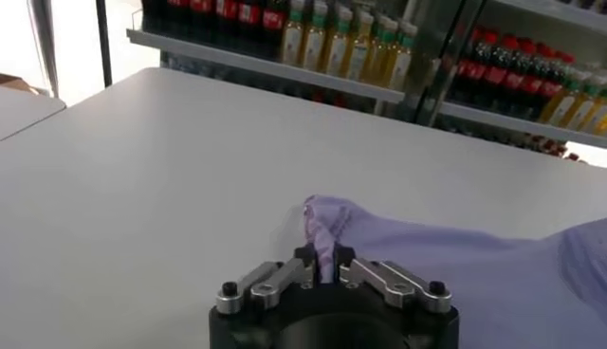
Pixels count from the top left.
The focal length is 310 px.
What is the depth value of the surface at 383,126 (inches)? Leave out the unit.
19.8
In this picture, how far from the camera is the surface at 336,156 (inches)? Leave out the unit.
15.0
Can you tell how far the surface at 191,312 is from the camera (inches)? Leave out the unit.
7.0
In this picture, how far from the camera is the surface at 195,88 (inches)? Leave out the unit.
18.0
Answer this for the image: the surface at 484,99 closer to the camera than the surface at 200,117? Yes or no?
No
